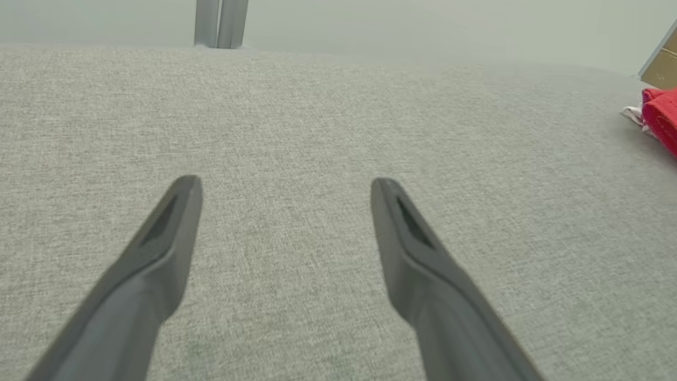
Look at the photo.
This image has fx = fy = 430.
The range from the camera to point (575, 207) is twenty-seven centimetres.
From the lens, point (345, 229) is about twenty centimetres away.
When point (4, 95) and point (166, 74) are compared by camera distance, the farther is point (166, 74).
